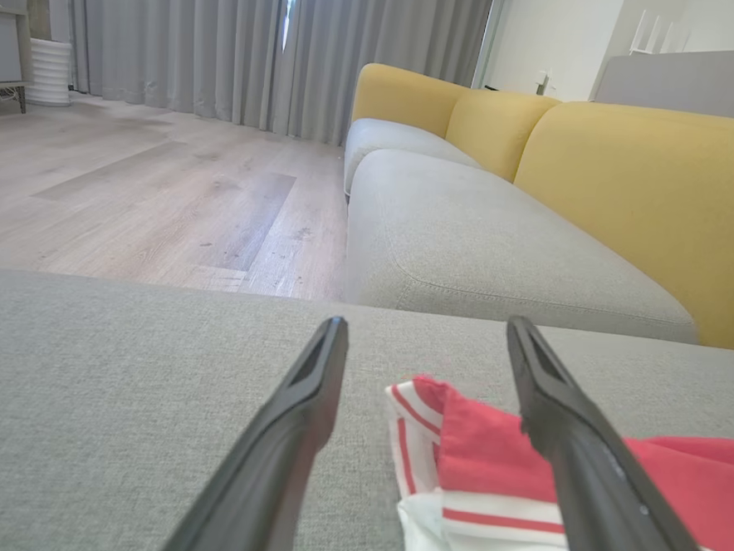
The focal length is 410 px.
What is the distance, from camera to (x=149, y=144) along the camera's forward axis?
230.4 cm

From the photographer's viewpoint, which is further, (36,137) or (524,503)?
(36,137)

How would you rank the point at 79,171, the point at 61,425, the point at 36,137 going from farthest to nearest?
the point at 36,137 → the point at 79,171 → the point at 61,425

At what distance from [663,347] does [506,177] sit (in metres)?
1.330

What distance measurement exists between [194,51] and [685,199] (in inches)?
137.88

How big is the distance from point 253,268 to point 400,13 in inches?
111.76

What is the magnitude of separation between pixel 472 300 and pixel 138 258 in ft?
3.186

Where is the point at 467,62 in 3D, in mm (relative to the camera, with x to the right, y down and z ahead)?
(822, -1751, 3320)

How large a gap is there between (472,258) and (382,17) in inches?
127.36

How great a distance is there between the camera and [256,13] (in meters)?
3.158

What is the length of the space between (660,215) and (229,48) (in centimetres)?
334.9

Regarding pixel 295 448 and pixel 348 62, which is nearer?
pixel 295 448

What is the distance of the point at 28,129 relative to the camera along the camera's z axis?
209.2 centimetres

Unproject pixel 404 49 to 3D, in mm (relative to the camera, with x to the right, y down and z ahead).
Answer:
(304, -1791, 3269)

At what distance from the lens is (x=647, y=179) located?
33.39 inches

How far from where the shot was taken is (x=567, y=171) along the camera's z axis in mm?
1186

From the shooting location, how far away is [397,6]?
314.4cm

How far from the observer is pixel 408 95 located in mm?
2591

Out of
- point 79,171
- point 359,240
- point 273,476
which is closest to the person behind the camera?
point 273,476

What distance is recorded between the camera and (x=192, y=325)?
298mm

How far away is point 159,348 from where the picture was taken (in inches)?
10.43

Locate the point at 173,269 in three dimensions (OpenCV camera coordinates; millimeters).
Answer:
(-499, -13, 1131)

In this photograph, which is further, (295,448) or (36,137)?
(36,137)
